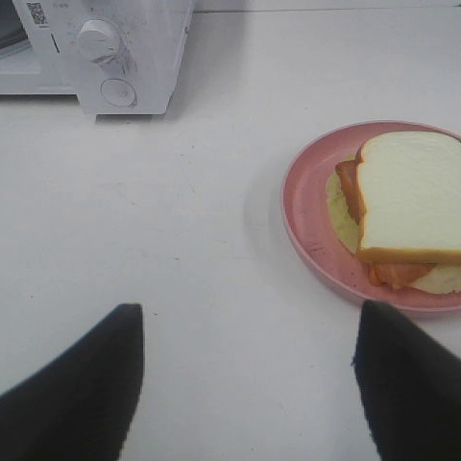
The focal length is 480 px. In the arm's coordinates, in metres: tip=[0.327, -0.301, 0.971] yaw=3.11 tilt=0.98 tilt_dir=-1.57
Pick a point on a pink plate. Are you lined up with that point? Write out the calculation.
Pink plate: pixel (312, 226)
Going straight down, the gripper lands: below the picture
Offset right in the picture ≈ 0.052 m
Offset up in the picture ≈ 0.194 m
Picture right, in the arm's axes = (cos(yaw), sin(yaw)) = (cos(3.11), sin(3.11)) = (-1.000, 0.032)
Picture up, in the arm's axes = (-sin(yaw), cos(yaw)) = (-0.032, -1.000)
Move = offset right × picture right + offset up × picture up = 0.052 × (-1.000, 0.032) + 0.194 × (-0.032, -1.000) = (-0.058, -0.192) m
Goal = tip + move = (0.327, -0.301) + (-0.058, -0.192) = (0.269, -0.493) m
Length of the move = √((-0.058)² + (-0.192)²) = 0.201 m
Lined up (within 0.02 m)? 0.201 ≥ 0.02, so no
